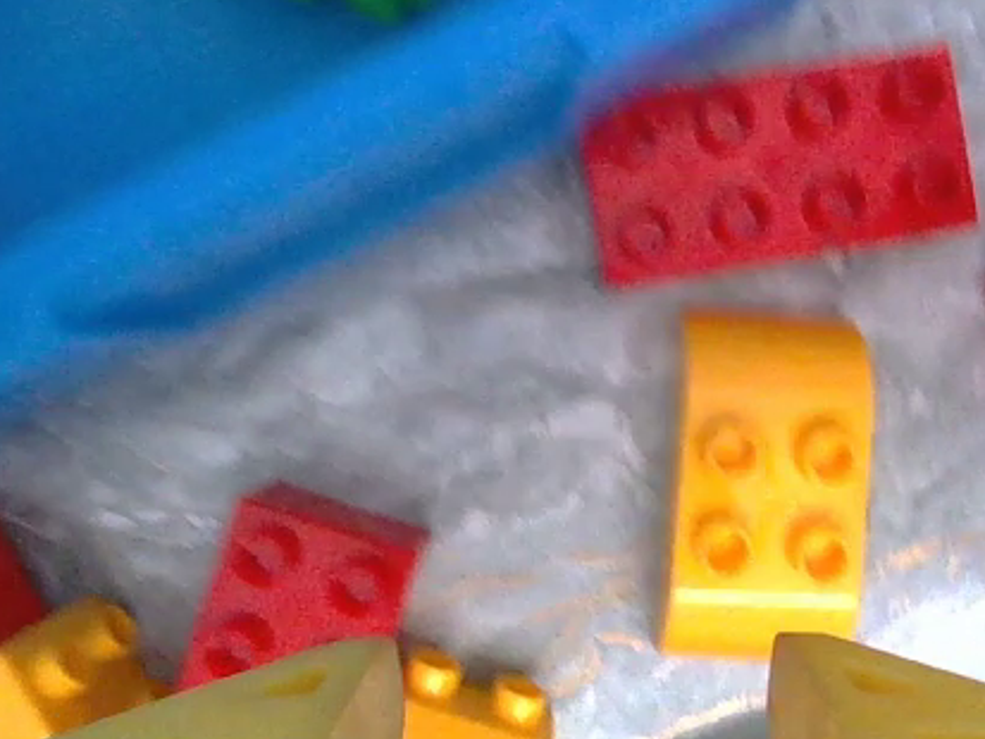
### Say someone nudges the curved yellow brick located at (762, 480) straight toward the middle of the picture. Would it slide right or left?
left

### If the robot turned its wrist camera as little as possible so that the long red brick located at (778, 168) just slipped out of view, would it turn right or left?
left

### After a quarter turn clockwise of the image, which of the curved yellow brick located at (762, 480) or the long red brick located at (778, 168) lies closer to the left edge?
the curved yellow brick

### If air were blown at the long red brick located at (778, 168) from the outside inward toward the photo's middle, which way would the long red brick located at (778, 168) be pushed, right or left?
left

